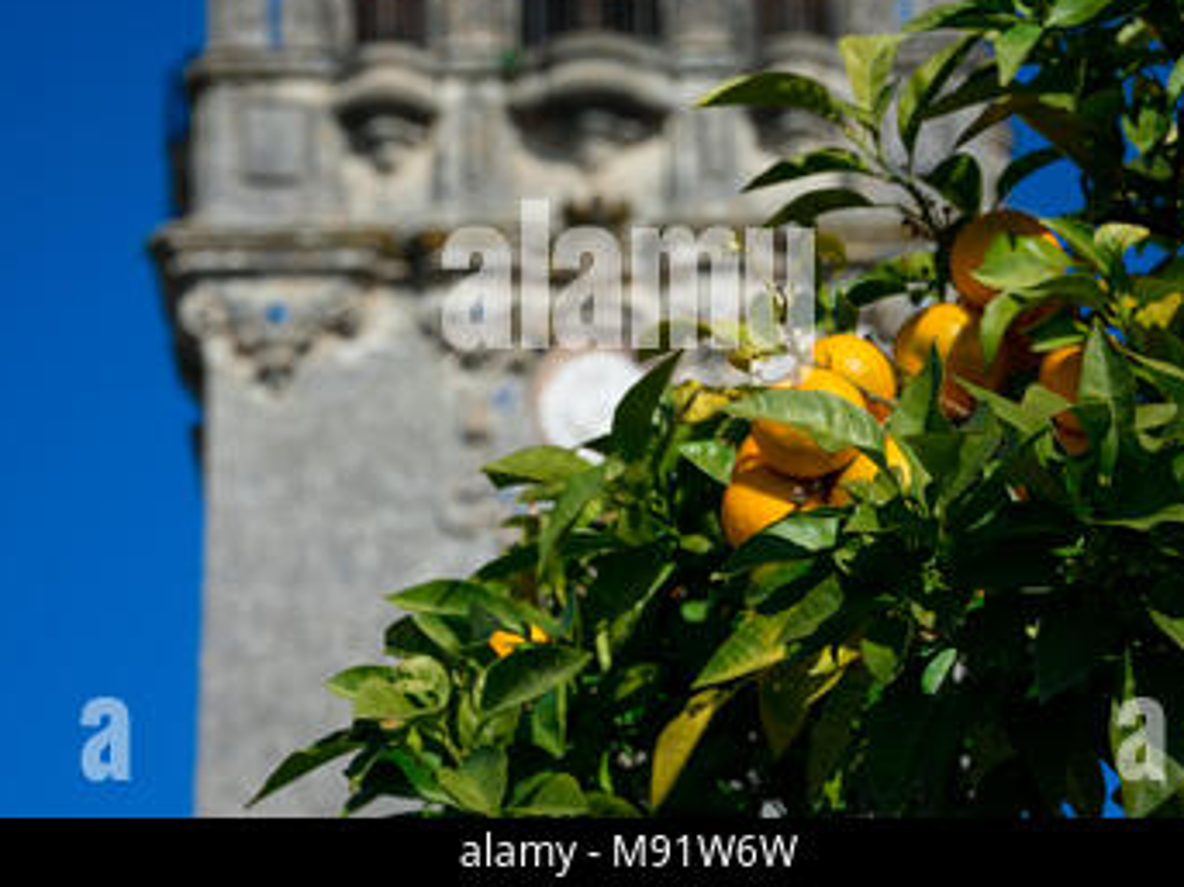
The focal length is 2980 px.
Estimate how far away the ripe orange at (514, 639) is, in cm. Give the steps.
Edge pixels: (489, 648), (543, 630)
Real size ≈ 10.3 cm
Apparent size = √((543 - 489)² + (648 - 630)²) = 57 px
Depth = focal length · real size / apparent size = 2980 · 10.3 / 57 = 538.5 cm
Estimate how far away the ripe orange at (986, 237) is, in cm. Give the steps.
Edge pixels: (958, 298), (1045, 225)
Real size ≈ 19.7 cm
Apparent size = √((1045 - 958)² + (298 - 225)²) = 114 px
Depth = focal length · real size / apparent size = 2980 · 19.7 / 114 = 515.0 cm
